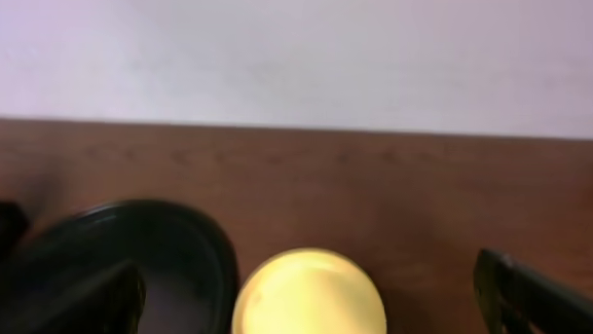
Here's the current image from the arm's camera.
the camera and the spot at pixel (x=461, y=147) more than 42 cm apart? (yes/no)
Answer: yes
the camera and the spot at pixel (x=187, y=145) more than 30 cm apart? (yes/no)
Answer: yes
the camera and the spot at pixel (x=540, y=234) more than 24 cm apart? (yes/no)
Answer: yes
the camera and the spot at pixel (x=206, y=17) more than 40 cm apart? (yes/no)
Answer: yes
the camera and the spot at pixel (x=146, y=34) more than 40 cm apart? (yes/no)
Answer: yes
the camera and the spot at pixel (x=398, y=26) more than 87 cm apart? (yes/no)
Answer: no
